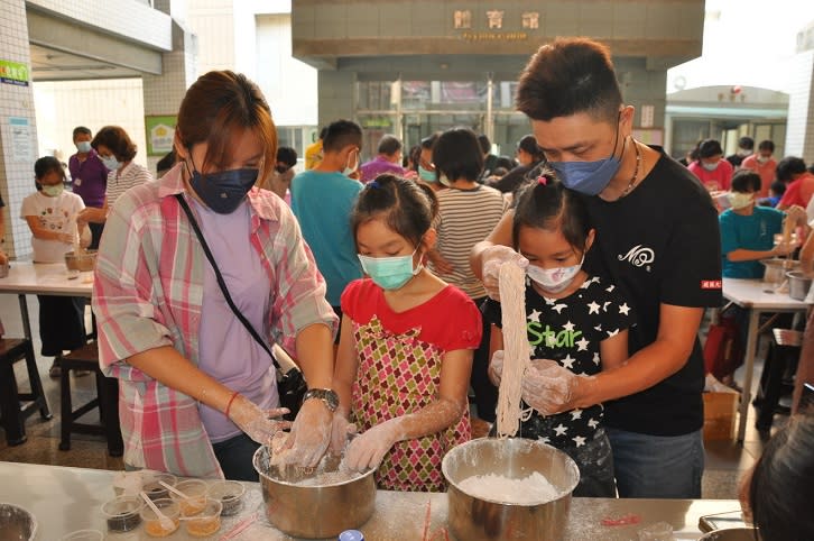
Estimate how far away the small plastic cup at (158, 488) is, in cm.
140.3
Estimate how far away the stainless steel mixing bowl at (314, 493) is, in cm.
121.9
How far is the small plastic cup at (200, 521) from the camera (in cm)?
127.8
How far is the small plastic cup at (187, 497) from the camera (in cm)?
136.2
